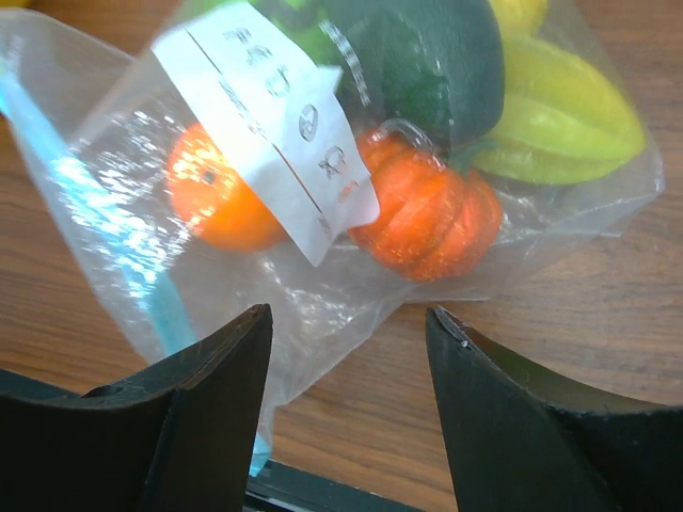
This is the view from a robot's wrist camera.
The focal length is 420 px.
> Camera-to-pixel (x=317, y=490) range? Roughly is fine.
273mm
> Can you measure the yellow-green starfruit at (x=566, y=112) to the orange pumpkin at (x=432, y=213)? Roughly is fine.
69mm
> Is pixel (x=229, y=134) or is the orange pumpkin at (x=432, y=213) the farther one from the camera?
the orange pumpkin at (x=432, y=213)
> What's the depth of the yellow-green starfruit at (x=566, y=112) in this frame? Roughly is fine.
168mm
> What distance separates pixel (x=318, y=208) from pixel (x=604, y=329)? Roughly is fine.
173mm
